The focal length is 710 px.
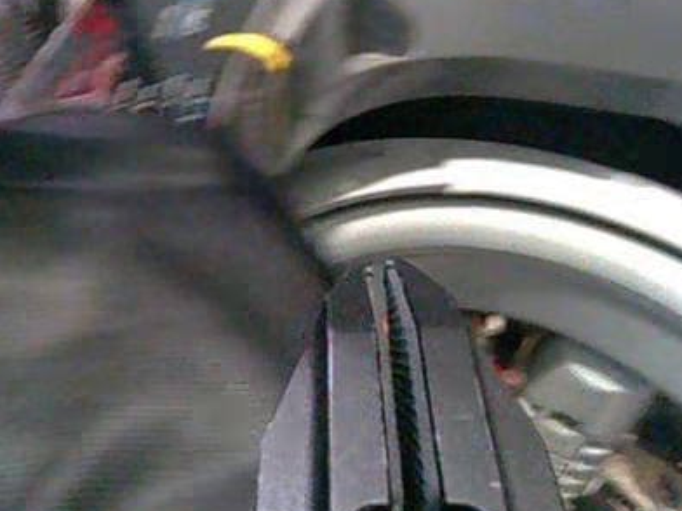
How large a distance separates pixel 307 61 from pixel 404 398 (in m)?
0.270

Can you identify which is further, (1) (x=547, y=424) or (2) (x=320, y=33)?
(1) (x=547, y=424)

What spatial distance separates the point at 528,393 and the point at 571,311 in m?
0.091

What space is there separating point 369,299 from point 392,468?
1.08 inches

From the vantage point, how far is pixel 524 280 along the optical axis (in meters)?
0.423

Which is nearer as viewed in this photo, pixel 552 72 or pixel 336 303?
pixel 336 303

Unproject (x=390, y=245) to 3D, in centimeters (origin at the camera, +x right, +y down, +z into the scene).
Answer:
(2.8, -0.6, 40.6)

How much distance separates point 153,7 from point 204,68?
0.061m

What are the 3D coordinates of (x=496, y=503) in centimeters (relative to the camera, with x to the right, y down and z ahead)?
(1.5, 2.4, 7.0)

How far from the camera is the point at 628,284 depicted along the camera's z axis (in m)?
0.400

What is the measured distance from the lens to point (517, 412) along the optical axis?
0.267 ft

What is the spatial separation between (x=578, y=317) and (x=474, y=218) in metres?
0.093

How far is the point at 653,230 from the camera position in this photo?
0.387 m

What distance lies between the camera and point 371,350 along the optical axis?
0.286ft

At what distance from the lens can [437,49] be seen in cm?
36.3

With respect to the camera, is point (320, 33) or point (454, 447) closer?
point (454, 447)

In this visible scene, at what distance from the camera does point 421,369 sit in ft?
0.276

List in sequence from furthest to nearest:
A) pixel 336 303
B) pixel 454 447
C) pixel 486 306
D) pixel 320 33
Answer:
pixel 486 306, pixel 320 33, pixel 336 303, pixel 454 447

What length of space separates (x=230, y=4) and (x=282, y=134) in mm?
67

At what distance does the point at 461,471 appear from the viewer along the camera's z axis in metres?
0.072

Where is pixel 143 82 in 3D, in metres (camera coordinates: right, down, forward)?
(-0.085, -0.075, 0.293)

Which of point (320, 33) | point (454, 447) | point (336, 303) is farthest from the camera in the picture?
point (320, 33)

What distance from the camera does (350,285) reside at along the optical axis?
0.101m
